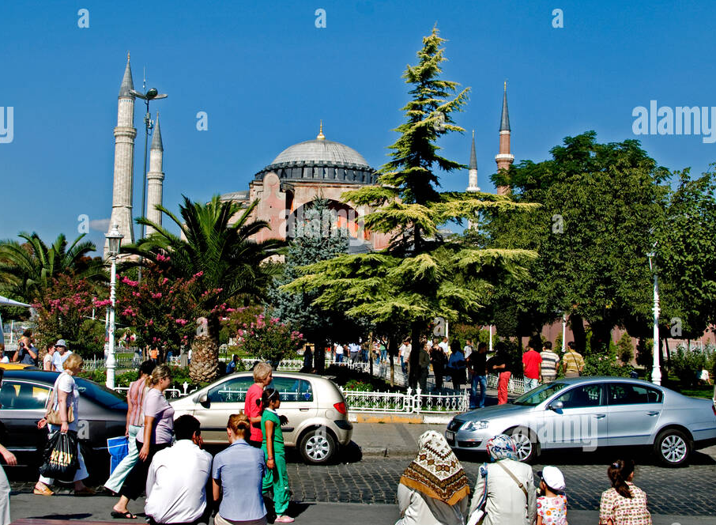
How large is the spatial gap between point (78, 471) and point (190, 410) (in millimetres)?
3159

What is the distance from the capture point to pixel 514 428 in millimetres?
12432

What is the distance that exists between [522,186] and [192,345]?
3366cm

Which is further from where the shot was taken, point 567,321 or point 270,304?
point 567,321

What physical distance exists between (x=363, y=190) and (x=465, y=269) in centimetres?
310

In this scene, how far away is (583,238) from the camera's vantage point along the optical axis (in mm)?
30856

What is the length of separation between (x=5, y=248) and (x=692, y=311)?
34161 mm

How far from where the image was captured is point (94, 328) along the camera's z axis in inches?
1151

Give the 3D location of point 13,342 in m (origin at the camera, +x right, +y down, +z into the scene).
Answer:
(-14.94, 3.47, 33.57)

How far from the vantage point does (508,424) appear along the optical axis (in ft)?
40.9

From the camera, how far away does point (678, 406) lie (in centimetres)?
1303

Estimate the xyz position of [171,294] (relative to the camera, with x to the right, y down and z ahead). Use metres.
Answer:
(-4.88, 0.84, 20.52)

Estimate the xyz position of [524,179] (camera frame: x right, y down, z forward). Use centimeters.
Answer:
(1030, -517, 4956)

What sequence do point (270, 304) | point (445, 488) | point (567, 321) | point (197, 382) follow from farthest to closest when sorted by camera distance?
point (567, 321)
point (270, 304)
point (197, 382)
point (445, 488)

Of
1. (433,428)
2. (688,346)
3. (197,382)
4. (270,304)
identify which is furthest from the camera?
(688,346)

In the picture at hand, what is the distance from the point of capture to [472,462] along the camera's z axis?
41.9 ft

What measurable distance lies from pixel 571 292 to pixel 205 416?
20.5 m

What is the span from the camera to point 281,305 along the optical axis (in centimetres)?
2370

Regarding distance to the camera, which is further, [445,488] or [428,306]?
[428,306]

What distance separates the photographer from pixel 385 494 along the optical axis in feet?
33.5

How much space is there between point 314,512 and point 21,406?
4.41 m

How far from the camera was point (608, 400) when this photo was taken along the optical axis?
12.9 m
